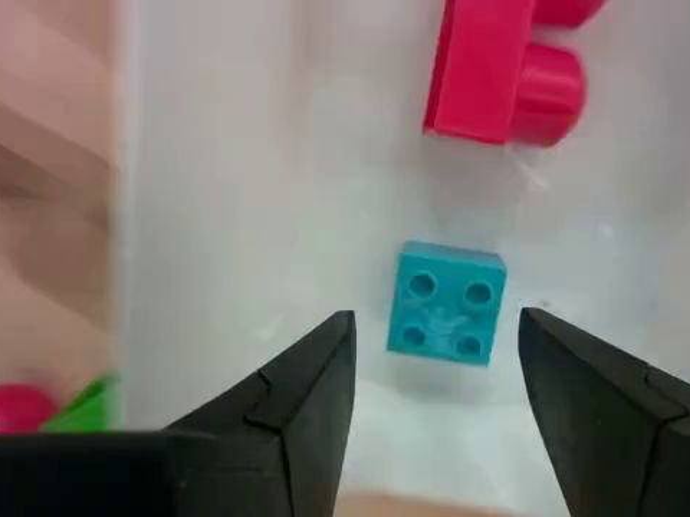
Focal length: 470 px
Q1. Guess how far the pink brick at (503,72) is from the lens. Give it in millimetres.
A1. 113 mm

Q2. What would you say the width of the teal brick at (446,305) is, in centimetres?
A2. 3 cm

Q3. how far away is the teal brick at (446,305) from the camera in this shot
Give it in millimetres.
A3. 144 mm

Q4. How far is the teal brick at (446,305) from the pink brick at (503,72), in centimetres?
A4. 7 cm

